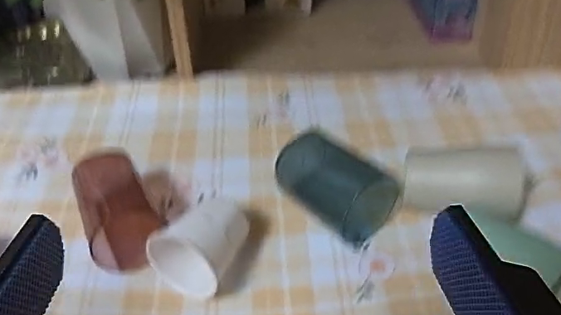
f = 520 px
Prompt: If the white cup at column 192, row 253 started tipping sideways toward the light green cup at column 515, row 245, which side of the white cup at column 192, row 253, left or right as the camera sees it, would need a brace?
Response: right

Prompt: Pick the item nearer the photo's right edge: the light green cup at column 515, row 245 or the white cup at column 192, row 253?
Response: the light green cup

